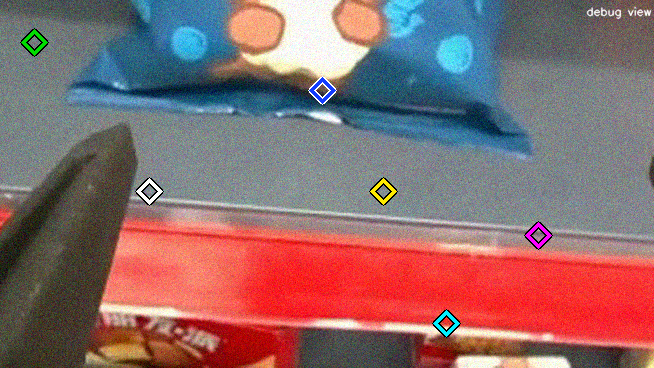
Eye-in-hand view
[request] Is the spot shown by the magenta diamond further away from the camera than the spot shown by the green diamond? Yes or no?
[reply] No.
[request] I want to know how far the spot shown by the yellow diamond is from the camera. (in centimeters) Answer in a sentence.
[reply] The spot shown by the yellow diamond lies at roughly 30.3 cm from the camera.
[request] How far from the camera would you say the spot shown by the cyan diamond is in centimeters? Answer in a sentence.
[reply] Looking through the camera, the spot shown by the cyan diamond is about 30.3 cm away.
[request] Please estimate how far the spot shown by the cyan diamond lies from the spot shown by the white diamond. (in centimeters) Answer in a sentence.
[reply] The spot shown by the cyan diamond and the spot shown by the white diamond sit about 14.0 cm from each other.
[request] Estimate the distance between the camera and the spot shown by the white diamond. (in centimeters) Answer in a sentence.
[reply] The z-distance from the camera to the spot shown by the white diamond is 28.6 cm.
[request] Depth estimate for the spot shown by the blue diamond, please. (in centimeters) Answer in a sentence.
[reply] Measured from the camera, the spot shown by the blue diamond is 31.4 cm away.
